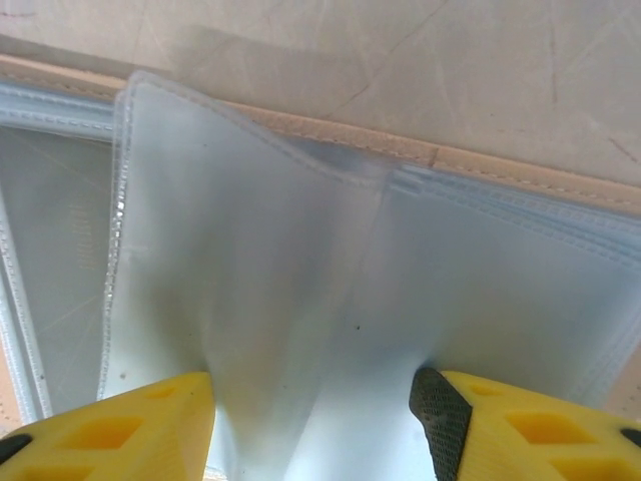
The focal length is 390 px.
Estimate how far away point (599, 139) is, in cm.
6.8
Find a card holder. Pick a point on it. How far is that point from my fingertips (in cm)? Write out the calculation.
Where the fingertips would meet: at (322, 390), depth ~ 9.3 cm
Card holder: at (249, 250), depth ~ 8.1 cm
Ahead = object depth - fingertip depth = 8.1 - 9.3 = -1.2 cm
Right of the fingertips ~ -1.5 cm
Down from the fingertips ~ -3.3 cm
Straight-line distance = sqrt(ahead**2 + right**2 + down**2) = sqrt((-1.2)**2 + (-1.5)**2 + (-3.3)**2) = 3.8 cm
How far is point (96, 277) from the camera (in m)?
0.09
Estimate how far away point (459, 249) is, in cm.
7.9
